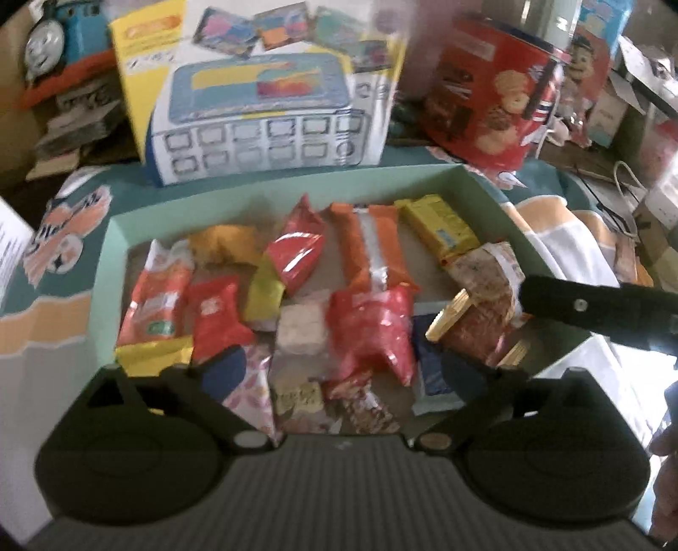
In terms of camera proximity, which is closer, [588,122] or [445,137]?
[445,137]

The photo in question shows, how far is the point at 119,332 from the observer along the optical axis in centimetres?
21.6

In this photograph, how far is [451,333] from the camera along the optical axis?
231 mm

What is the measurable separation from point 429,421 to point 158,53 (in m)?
0.408

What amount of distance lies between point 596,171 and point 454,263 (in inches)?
24.51

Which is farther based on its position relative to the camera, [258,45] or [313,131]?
[313,131]

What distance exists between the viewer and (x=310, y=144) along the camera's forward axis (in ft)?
1.201

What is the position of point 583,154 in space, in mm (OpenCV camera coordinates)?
(616, -298, 584)

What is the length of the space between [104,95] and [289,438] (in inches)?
27.50

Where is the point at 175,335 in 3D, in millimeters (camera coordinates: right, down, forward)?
(-132, 51, 220)

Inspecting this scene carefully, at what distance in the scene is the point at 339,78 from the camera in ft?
0.979

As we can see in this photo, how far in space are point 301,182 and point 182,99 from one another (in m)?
0.167

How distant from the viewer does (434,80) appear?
0.408 m

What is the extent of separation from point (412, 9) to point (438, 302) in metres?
0.300

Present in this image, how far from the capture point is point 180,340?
21.2 centimetres

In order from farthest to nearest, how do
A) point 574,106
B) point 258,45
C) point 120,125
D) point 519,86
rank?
point 574,106
point 120,125
point 519,86
point 258,45

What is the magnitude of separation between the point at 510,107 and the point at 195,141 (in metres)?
0.406

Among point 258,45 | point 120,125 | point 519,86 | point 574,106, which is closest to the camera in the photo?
point 258,45

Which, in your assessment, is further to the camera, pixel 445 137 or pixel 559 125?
pixel 559 125

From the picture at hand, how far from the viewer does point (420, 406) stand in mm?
209

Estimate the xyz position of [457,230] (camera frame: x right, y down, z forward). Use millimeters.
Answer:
(120, -42, 309)

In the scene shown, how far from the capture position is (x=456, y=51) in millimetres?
338

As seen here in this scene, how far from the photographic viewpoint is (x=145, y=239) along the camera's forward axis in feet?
0.879
